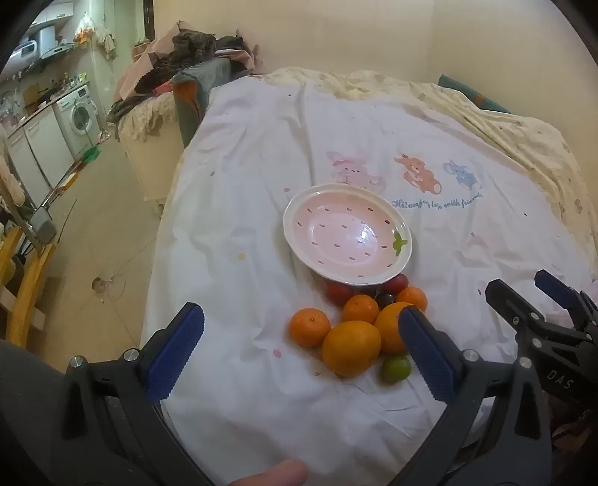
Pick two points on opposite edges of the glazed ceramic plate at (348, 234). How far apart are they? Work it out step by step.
True size ≈ 19.9 cm
Edge pixels: (289, 202), (405, 267)
Size in pixels = √((405 − 289)² + (267 − 202)²) = 133 px
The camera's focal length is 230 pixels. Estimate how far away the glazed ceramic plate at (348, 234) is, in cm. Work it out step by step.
Distance = focal length × true size ÷ size in pixels = 230 × 19.9 ÷ 133 = 34.4 cm
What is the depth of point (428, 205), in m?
0.41
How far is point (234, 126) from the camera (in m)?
0.51
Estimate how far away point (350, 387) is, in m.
0.20
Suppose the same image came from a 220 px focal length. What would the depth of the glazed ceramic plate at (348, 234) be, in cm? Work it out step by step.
Distance = focal length × true size ÷ size in pixels = 220 × 19.9 ÷ 133 = 32.9 cm
